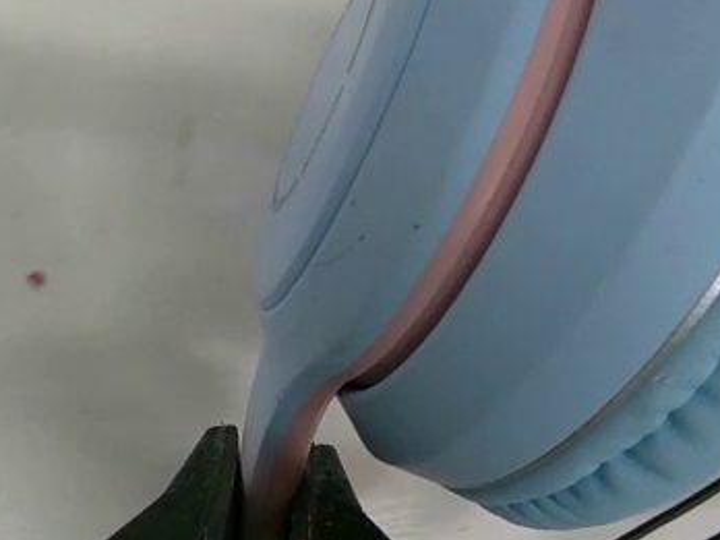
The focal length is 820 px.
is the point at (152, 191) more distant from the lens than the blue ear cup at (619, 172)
yes
